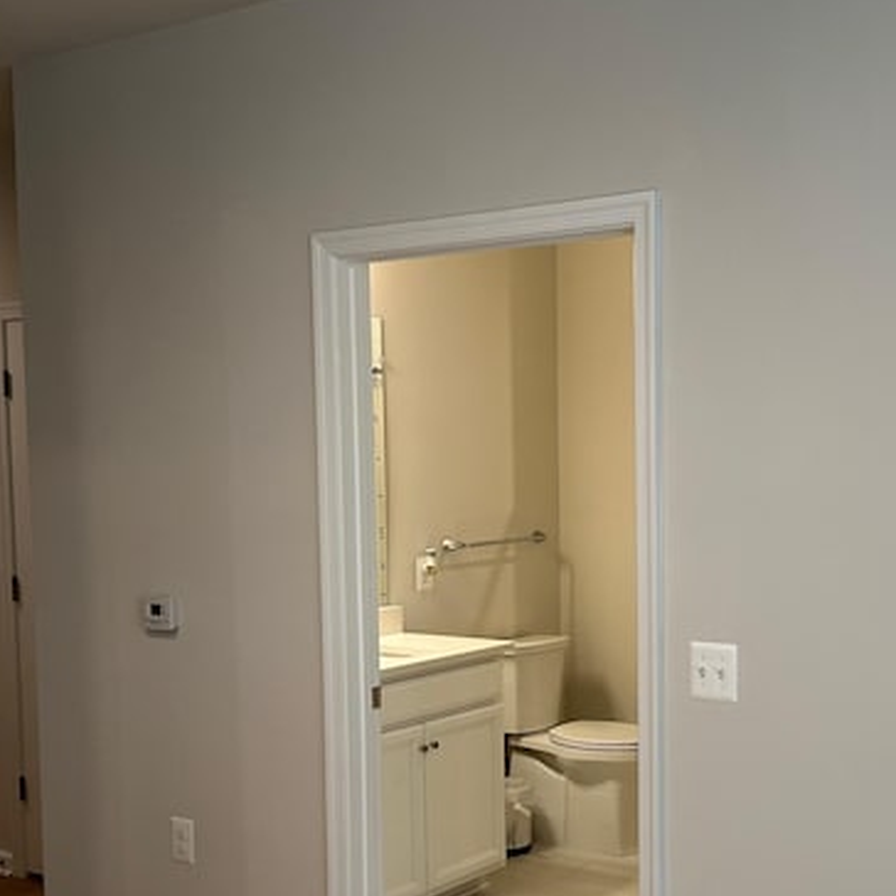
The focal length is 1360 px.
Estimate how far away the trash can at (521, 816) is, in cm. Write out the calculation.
Endpoints: (518, 777), (519, 854)
Physical size ≈ 28.3 cm
Size in pixels = √((519 − 518)² + (854 − 777)²) = 77 px
Depth = focal length × physical size ÷ size in pixels = 1360 × 28.3 ÷ 77 = 499.8 cm
